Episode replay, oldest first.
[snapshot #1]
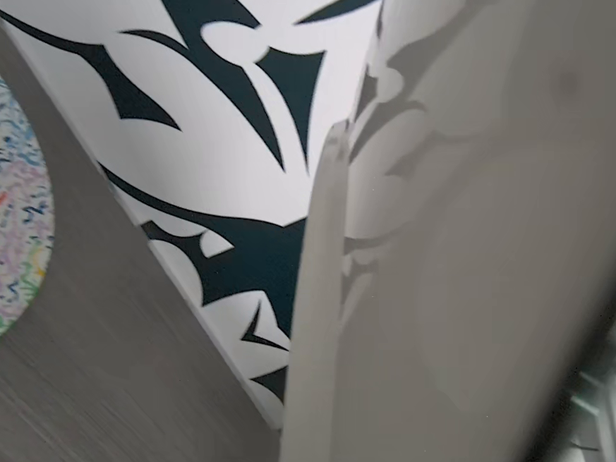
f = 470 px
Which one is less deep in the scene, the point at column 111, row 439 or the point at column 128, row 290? the point at column 111, row 439
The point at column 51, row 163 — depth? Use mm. ~410 mm
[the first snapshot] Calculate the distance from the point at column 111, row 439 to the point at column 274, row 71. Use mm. ~330 mm
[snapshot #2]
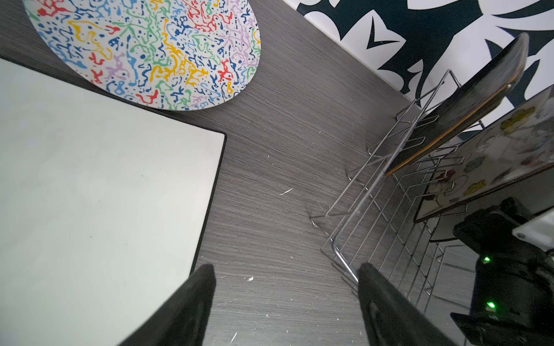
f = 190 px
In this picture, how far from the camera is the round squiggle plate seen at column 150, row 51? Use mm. ~238 mm
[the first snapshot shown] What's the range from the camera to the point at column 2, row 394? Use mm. ~304 mm
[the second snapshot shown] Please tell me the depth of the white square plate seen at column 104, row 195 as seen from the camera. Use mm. ~194 mm
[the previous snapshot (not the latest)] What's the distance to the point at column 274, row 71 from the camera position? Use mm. ~449 mm
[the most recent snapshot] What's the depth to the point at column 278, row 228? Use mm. ~274 mm
